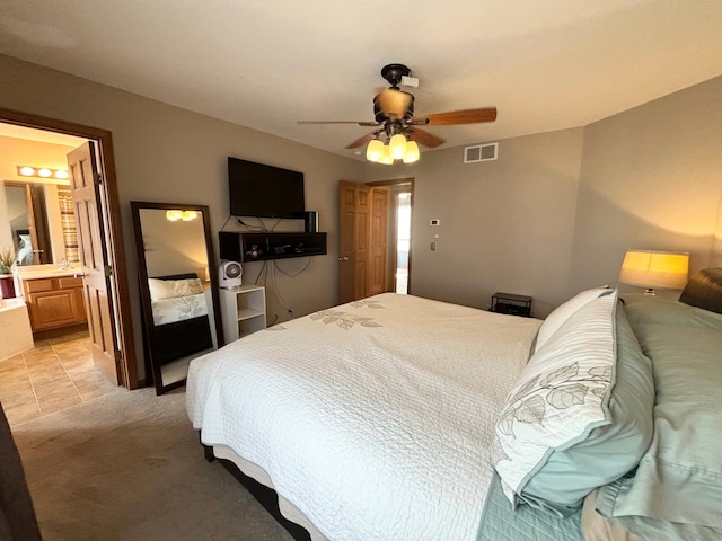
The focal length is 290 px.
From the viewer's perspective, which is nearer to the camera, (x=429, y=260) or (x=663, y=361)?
(x=663, y=361)

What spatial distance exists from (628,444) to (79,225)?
158 inches

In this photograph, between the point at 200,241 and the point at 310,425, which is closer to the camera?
the point at 310,425

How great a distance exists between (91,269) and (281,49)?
260 cm

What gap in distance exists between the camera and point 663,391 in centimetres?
81

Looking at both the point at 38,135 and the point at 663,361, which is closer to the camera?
the point at 663,361

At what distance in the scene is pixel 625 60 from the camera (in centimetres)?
193

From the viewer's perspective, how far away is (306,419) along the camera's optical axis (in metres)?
1.11

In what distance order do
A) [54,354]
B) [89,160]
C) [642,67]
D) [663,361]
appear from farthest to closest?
[54,354], [89,160], [642,67], [663,361]

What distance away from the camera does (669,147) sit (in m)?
2.36

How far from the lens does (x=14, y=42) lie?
1.79 m

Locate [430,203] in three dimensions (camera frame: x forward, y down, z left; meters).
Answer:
(4.26, -0.98, -1.01)

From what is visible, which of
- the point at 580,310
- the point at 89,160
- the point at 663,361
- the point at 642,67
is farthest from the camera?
the point at 89,160

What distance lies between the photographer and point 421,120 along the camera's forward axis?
6.68 feet

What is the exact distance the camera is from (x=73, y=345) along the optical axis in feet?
11.6

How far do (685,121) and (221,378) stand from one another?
12.2 feet

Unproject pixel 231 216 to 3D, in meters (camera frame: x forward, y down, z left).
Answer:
(3.24, -0.59, 1.43)

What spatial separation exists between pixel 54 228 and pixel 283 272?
10.6 feet

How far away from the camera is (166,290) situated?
9.02 ft

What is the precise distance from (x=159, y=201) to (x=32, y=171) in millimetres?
2712

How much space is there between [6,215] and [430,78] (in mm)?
5242

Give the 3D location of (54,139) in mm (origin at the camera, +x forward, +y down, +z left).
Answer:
(3646, -1637, 3815)

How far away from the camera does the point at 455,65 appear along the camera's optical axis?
2.01 m
